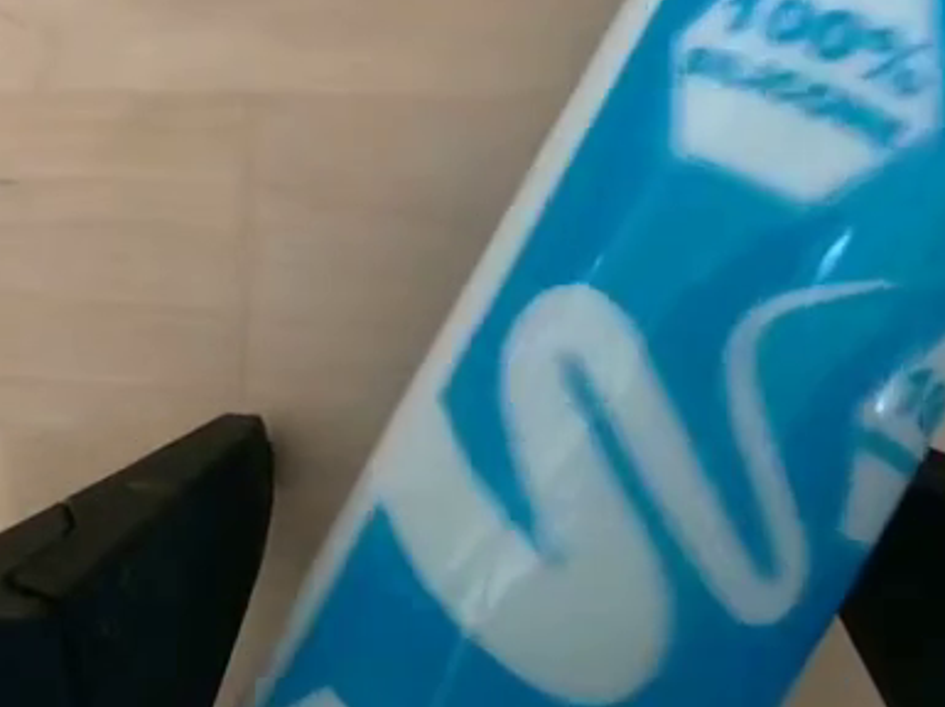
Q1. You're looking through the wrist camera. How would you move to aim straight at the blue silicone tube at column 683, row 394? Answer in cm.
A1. Right by 0.9 cm / up by 2.4 cm.

